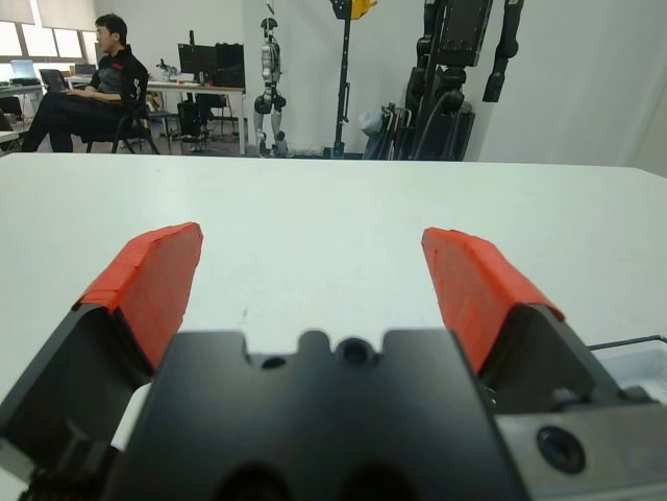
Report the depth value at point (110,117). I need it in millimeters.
2245
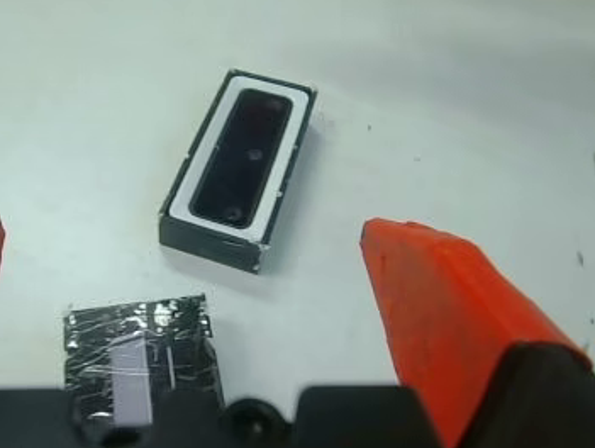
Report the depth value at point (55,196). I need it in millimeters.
236
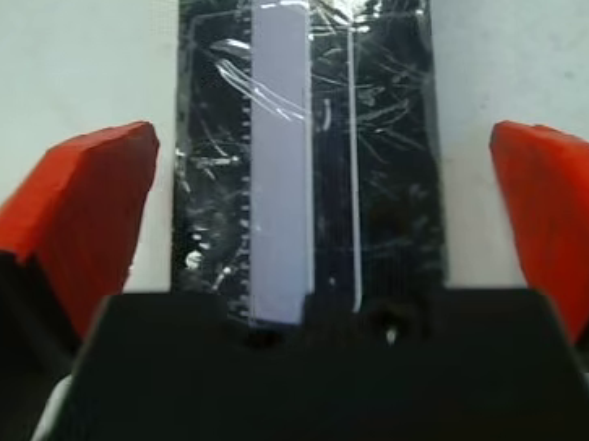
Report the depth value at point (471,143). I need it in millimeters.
120
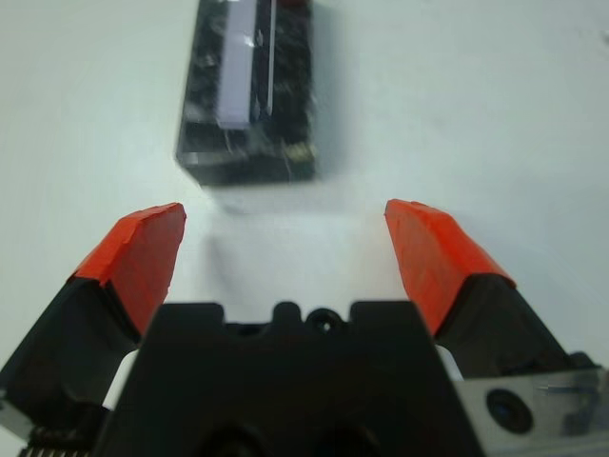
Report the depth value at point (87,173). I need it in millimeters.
147
